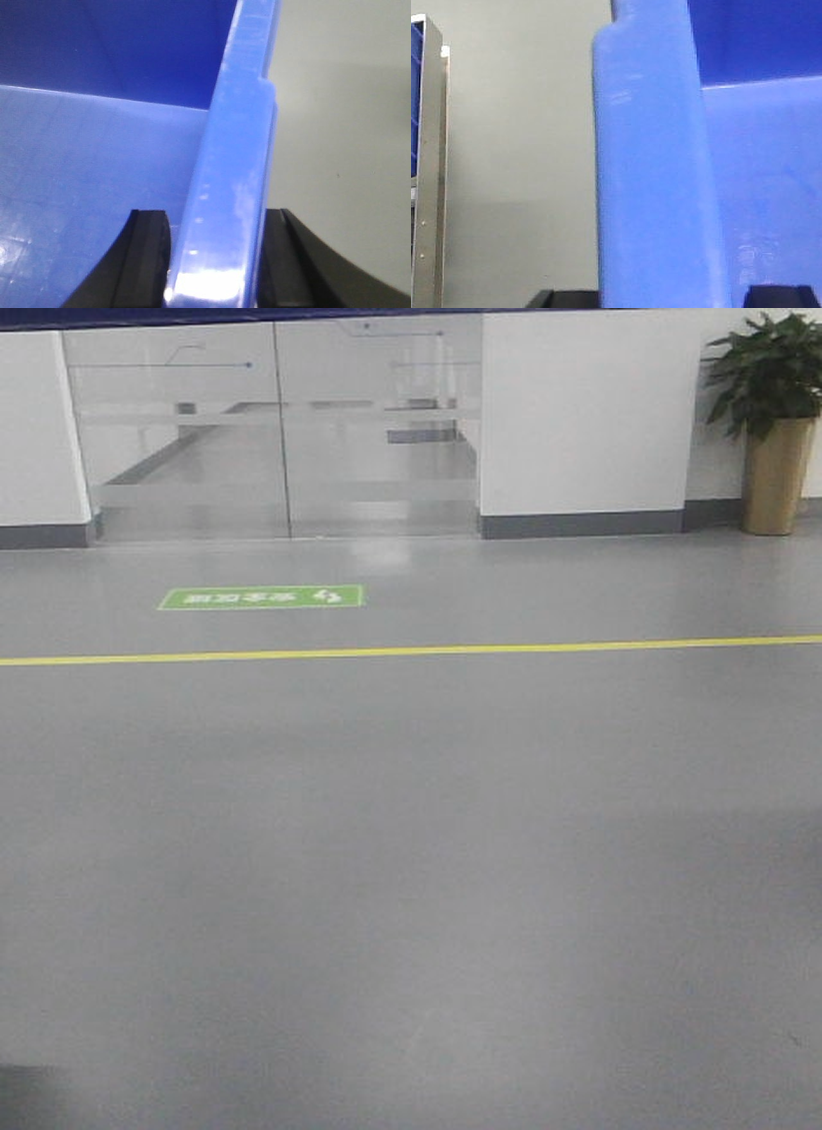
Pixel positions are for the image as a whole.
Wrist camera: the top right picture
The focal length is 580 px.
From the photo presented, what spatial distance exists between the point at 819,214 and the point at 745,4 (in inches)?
4.19

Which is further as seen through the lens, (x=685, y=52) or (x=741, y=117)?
(x=741, y=117)

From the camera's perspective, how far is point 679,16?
0.338 feet

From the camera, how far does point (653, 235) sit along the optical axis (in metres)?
0.111

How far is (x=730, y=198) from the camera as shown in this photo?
0.283 m

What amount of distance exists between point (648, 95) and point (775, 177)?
0.211 meters

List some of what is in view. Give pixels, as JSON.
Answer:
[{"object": "steel roller rack", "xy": [415, 252]}]

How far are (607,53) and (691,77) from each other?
0.069ft

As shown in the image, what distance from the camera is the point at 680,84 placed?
0.094 metres

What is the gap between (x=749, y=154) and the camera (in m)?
0.298

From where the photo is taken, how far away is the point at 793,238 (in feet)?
0.936

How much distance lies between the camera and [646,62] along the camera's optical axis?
97 mm

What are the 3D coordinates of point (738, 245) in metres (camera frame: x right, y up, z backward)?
(0.058, -0.044, -0.272)

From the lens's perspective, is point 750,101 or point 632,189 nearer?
point 632,189

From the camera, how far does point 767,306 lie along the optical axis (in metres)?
0.097

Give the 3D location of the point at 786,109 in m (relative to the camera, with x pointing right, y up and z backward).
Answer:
(0.096, 0.025, -0.321)
